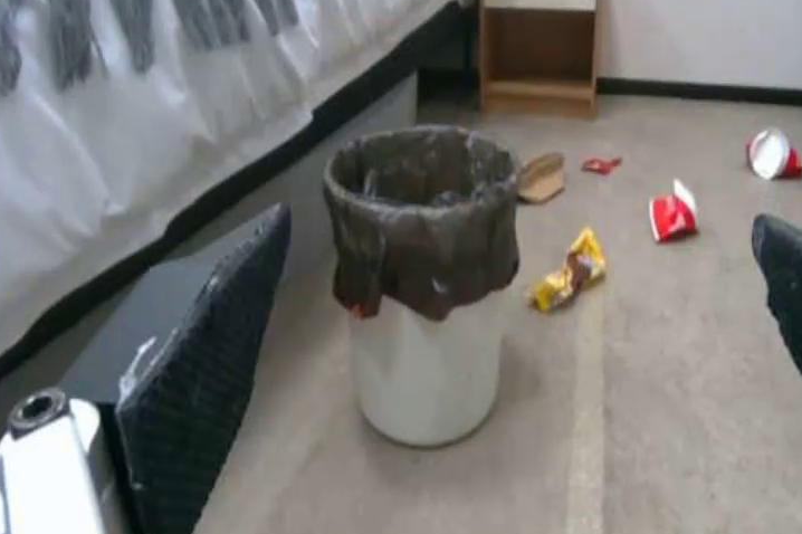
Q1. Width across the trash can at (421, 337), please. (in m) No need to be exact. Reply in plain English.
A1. I'd say 0.20 m.

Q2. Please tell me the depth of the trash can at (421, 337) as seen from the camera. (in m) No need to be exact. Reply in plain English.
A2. Around 0.61 m.

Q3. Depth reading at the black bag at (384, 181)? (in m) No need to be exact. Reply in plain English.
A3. About 0.78 m from the camera.

